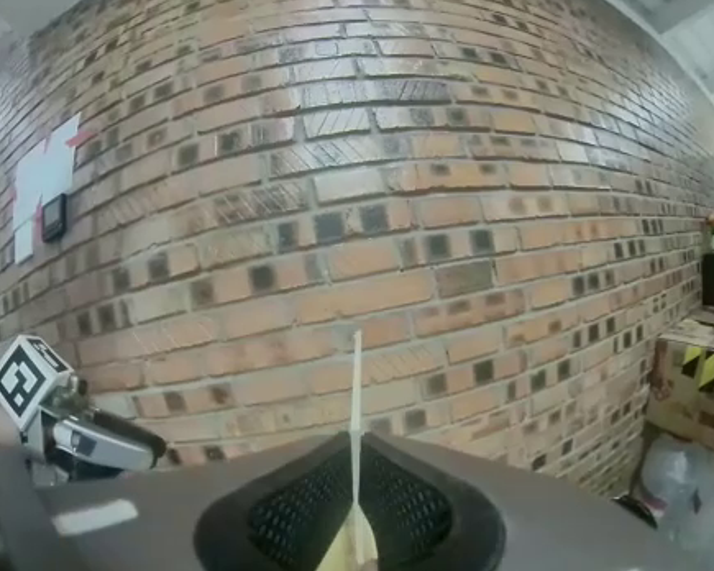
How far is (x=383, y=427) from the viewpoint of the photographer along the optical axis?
0.40 metres

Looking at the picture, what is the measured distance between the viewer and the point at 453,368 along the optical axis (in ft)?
1.36

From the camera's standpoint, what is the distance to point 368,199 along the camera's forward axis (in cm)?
40.3

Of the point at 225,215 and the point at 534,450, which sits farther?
the point at 534,450

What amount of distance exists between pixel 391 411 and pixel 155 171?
615mm

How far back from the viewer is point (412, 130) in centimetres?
40.9

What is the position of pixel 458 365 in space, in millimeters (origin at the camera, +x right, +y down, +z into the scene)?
(185, 142, 416)

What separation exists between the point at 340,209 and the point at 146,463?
1.373 feet

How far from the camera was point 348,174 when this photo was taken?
0.40m

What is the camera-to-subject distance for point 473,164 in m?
0.42

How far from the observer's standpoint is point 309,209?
39.3 cm

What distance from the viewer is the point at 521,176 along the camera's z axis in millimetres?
430

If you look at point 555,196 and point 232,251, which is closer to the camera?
point 232,251

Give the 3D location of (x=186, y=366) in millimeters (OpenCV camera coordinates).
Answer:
(-302, 137, 371)

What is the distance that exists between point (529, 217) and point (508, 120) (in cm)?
21.2

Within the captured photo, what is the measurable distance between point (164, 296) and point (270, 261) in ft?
0.66

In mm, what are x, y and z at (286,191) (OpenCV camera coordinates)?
(-114, -155, 390)

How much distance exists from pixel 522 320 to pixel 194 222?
0.62m

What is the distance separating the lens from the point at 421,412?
1.340ft

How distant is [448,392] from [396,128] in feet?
1.59

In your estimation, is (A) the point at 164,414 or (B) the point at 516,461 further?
(B) the point at 516,461
